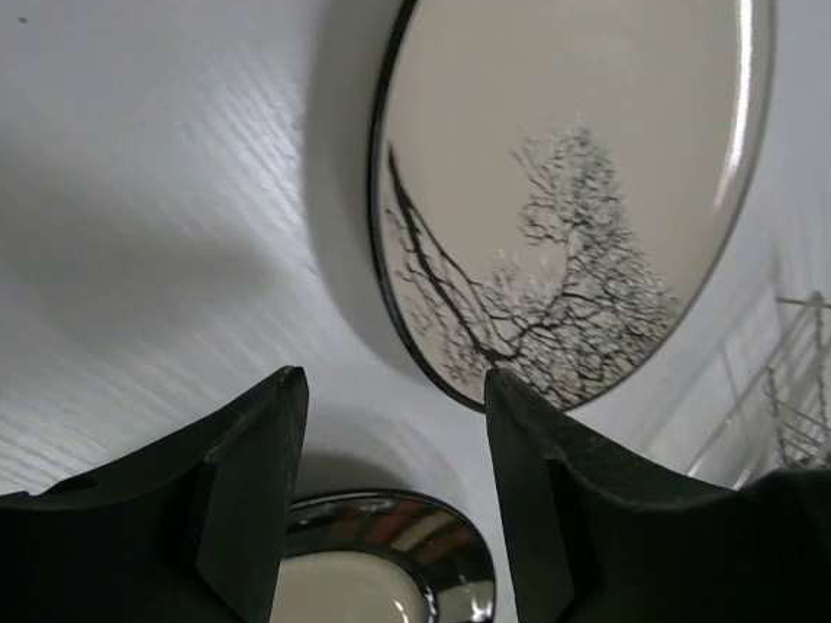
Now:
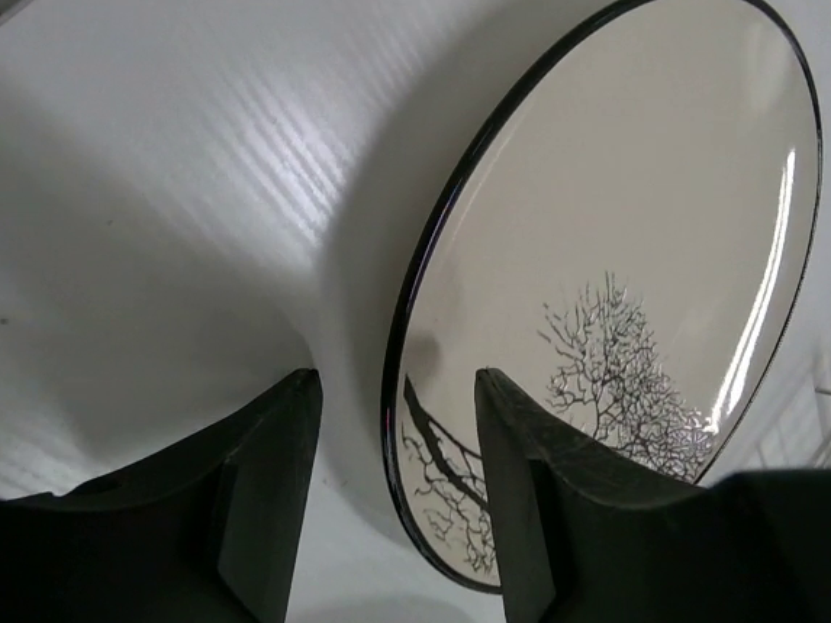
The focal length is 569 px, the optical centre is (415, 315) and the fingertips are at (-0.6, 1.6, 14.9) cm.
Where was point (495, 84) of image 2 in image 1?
out of view
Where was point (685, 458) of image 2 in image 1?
[651, 320]
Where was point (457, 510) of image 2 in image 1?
[436, 313]
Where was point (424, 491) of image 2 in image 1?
[404, 277]
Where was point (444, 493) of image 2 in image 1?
[424, 289]
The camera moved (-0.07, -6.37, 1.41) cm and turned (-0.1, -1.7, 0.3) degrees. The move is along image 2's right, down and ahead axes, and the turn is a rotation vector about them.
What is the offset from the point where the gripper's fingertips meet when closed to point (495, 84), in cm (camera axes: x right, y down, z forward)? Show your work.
In image 1: out of view, so can't triangulate
Depth by eye ≈ 14.8 cm
Right of the camera = (x - centre x) × depth / focal length = (495 - 415) × 14.8 / 569 = 2.1 cm
Down from the camera = (y - centre y) × depth / focal length = (84 - 315) × 14.8 / 569 = -6.0 cm
Offset = (right, down, depth) - fingertips = (2.1, -6.0, 14.8) - (-0.6, 1.6, 14.9) = (2.7, -7.6, -0.1) cm
Is that point where the fingertips would close? no
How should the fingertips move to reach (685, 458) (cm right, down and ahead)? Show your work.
In image 1: (651, 320)
Lens distortion: small
With the camera's turn undone = (651, 320) rotated by (0.1, 1.7, -0.3) degrees = (671, 318)
Parallax in y = 318 - 458 = -140 px
Pixels from centre = 318 - 315 = 3 px
Depth = (focal length × move down - pixels from centre × move ahead) / parallax = (569 × (-6.37) - 3 × 1.41) / (-140) = (-3624.53 - 4.23) / (-140) = -3628.76 / (-140) = 25.9 cm
Right of the camera = (x - centre x) × depth / focal length = (685 - 415) × 25.9 / 569 = 12.3 cm
Down from the camera = (y - centre y) × depth / focal length = (458 - 315) × 25.9 / 569 = 6.5 cm
Offset = (right, down, depth) - fingertips = (12.3, 6.5, 25.9) - (-0.6, 1.6, 14.9) = (12.9, 4.9, 11.0) cm
Is that point where the fingertips would close? no
